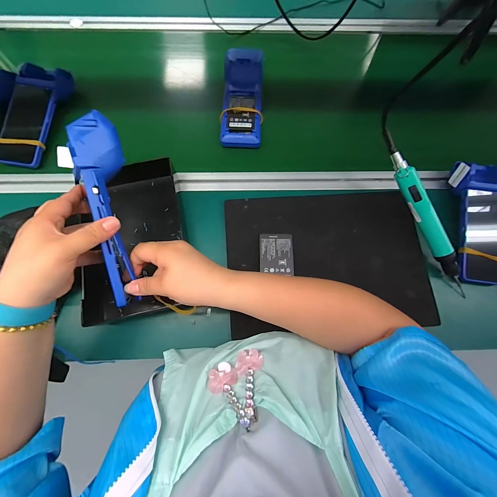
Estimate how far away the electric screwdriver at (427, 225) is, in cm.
39.0
